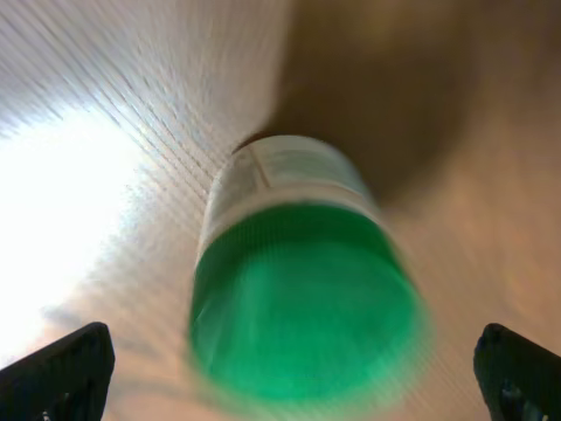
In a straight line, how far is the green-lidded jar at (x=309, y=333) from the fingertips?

around 7 millimeters

